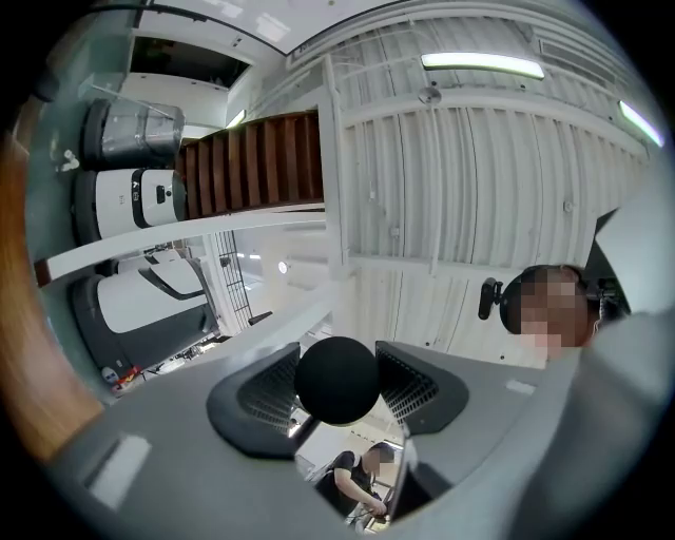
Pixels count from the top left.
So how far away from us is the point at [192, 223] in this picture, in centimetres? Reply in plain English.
The camera sees the point at [192, 223] at a depth of 72.6 cm.
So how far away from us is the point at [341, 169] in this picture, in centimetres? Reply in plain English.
The camera sees the point at [341, 169] at a depth of 152.0 cm.
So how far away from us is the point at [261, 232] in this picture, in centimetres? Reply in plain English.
The camera sees the point at [261, 232] at a depth of 637.0 cm.
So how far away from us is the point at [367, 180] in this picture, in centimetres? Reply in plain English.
The camera sees the point at [367, 180] at a depth of 165.6 cm.
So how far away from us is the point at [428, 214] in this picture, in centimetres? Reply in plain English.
The camera sees the point at [428, 214] at a depth of 142.8 cm.
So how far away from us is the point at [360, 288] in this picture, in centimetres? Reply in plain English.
The camera sees the point at [360, 288] at a depth of 212.9 cm.
